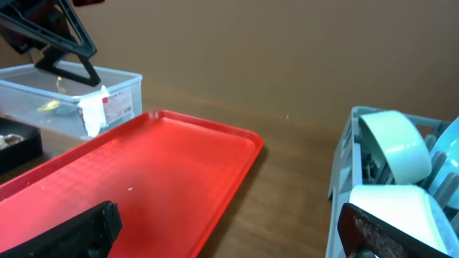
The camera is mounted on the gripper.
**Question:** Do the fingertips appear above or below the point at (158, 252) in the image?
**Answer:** Above.

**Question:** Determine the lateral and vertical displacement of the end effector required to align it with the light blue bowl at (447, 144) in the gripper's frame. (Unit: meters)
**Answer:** 0.327 meters right; 0.093 meters down.

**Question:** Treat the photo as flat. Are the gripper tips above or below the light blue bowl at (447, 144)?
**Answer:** Below.

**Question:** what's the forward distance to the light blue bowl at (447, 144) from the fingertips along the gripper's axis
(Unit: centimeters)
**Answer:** ~23.4 centimeters.

